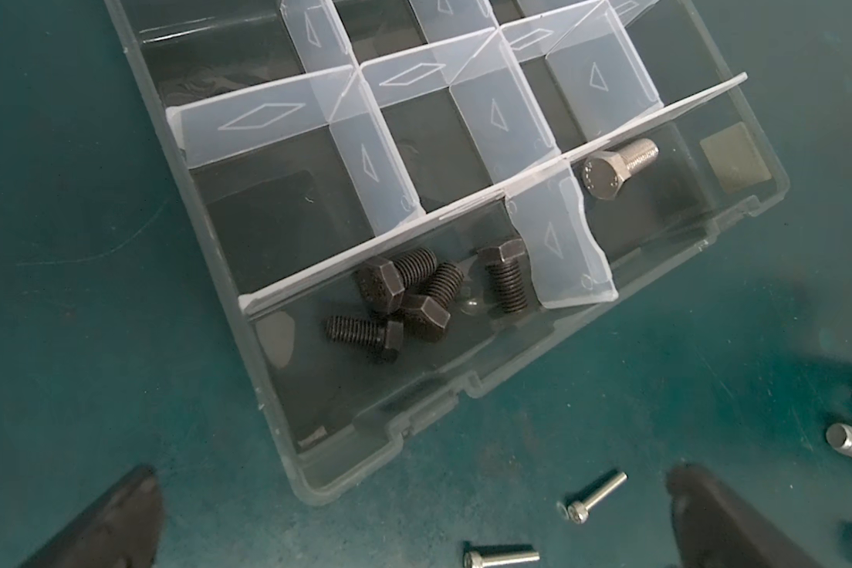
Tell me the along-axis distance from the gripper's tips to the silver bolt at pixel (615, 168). About 196 mm along the axis.
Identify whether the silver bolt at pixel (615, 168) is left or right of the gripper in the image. From what I can see, right.
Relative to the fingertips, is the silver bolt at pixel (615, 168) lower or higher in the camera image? In the camera image, the silver bolt at pixel (615, 168) appears higher than the fingertips.
